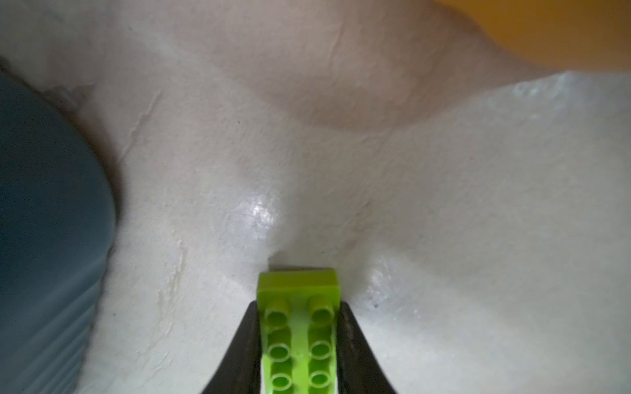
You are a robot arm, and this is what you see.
From the jaws, how far left or right is the lime green brick seen at [298, 327] (centimetres)? Count right as positive.
=> -0.3
what is distance of the lime green brick seen at [298, 327] to the camera
(in centimetres)
=> 8.3
